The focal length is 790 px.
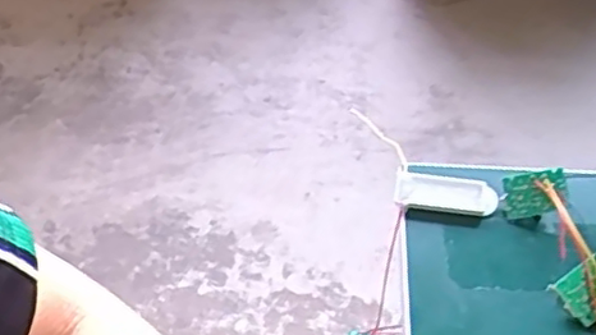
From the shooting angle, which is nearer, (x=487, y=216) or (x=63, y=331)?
(x=63, y=331)

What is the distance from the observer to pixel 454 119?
66.05 inches

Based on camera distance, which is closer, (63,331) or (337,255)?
(63,331)

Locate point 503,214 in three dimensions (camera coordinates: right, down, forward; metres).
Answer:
(0.118, 0.027, 0.452)

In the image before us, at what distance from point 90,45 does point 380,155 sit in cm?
73.7

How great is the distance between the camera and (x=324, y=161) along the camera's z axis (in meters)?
1.547

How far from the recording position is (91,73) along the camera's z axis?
5.863 ft

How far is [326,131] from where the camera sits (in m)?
1.643

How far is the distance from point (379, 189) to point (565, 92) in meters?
0.487

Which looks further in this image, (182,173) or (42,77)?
(42,77)

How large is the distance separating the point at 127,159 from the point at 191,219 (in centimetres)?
19.7

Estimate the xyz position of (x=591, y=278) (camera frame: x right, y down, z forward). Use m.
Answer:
(0.150, 0.057, 0.402)

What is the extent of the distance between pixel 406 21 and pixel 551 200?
154.2 centimetres

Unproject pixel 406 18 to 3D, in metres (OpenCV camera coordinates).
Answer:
(0.266, -0.367, 1.943)

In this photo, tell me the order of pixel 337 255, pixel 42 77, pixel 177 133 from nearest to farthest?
pixel 337 255 → pixel 177 133 → pixel 42 77

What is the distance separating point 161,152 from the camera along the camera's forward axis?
5.153ft

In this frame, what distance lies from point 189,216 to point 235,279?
6.75 inches

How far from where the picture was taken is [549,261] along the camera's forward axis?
42.7cm

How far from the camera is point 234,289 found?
1.343 m

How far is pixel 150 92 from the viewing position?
1741 mm

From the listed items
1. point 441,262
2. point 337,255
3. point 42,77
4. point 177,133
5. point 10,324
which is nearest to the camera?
point 10,324

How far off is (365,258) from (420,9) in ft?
2.763

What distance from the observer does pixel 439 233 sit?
0.441 m
